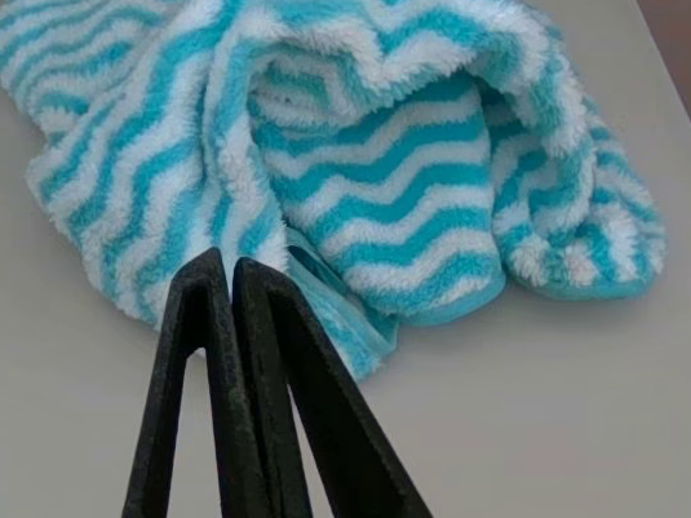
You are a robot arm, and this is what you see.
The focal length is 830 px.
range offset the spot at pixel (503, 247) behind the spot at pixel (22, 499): 6 centimetres.
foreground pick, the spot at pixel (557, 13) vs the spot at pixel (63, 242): The spot at pixel (63, 242).
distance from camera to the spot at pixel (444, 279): 30 centimetres.
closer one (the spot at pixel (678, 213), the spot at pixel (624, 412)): The spot at pixel (624, 412).
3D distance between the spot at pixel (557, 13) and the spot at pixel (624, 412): 20 centimetres.
